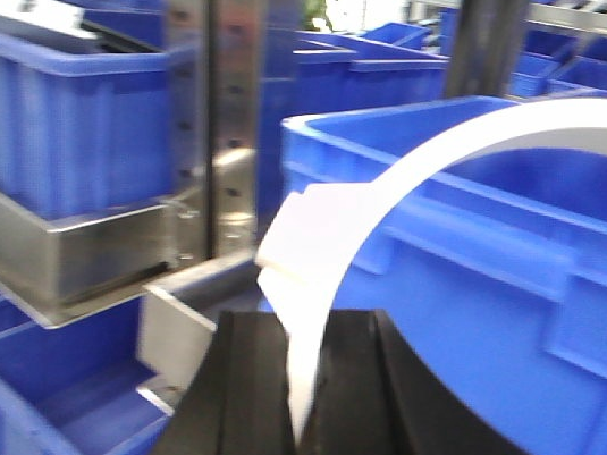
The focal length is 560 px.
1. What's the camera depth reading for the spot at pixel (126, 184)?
55.5 centimetres
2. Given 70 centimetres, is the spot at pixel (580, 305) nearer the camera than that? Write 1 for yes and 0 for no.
1
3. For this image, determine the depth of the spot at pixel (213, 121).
52.7 centimetres
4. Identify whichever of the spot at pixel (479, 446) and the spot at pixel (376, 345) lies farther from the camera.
The spot at pixel (376, 345)
